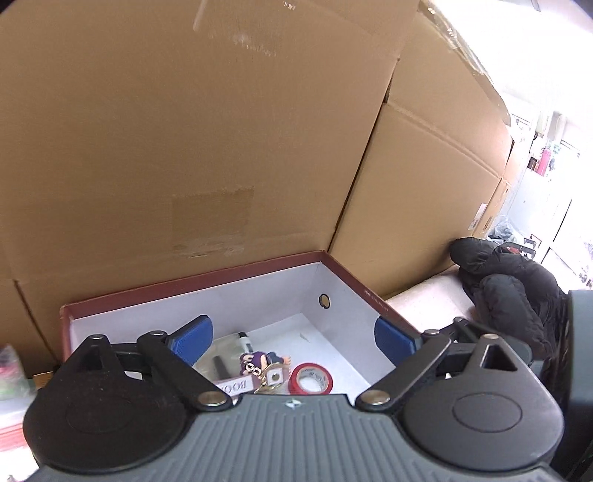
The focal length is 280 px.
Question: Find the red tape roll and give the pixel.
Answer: (x=310, y=379)

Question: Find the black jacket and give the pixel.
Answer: (x=512, y=289)

